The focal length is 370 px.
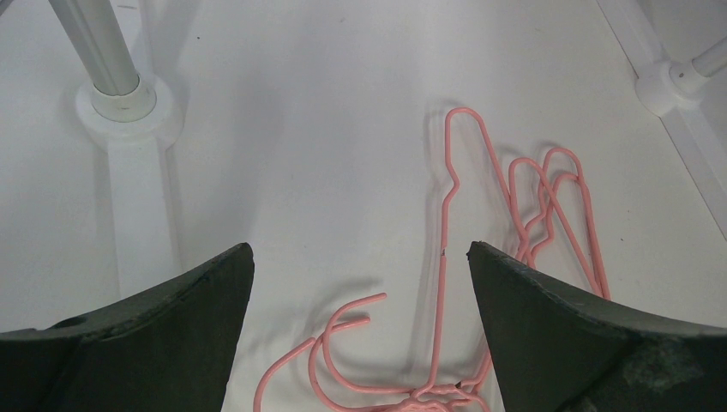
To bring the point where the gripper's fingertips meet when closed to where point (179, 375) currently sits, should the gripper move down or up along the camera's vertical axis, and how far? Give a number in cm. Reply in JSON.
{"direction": "down", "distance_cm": 2.3}

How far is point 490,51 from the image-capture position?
1.220 ft

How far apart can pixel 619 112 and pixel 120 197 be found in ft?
1.484

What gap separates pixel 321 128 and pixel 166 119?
11.0cm

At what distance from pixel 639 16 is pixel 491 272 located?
471 millimetres

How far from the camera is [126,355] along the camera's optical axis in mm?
70

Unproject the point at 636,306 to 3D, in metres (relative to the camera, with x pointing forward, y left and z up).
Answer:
(0.296, -0.220, -0.080)

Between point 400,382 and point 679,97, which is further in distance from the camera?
point 679,97

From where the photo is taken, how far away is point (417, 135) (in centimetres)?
31.2

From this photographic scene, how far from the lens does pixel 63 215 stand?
0.747 ft

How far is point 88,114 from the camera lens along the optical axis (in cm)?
22.7

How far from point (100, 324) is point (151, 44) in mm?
291

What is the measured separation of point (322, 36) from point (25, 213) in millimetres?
255

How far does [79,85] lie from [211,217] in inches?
5.49

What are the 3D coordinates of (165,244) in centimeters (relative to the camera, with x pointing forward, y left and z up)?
(21.9, 12.0, -2.2)

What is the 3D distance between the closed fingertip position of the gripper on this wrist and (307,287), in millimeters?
108

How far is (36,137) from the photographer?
0.793ft

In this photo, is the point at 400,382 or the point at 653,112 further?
the point at 653,112

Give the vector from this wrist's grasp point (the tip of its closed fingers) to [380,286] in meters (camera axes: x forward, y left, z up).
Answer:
(0.107, -0.012, -0.037)

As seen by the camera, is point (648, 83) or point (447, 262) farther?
point (648, 83)

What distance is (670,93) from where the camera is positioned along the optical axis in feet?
1.222

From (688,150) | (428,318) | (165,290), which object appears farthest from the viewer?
(688,150)

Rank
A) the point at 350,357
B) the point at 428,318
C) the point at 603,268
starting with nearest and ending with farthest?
the point at 350,357, the point at 428,318, the point at 603,268

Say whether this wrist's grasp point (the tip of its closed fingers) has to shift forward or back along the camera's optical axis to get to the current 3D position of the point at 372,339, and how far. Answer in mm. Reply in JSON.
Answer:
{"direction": "forward", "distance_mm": 92}

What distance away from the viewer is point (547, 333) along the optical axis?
0.284 ft

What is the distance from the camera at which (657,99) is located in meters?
0.382

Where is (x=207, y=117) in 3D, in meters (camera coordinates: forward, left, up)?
(0.276, 0.118, 0.068)
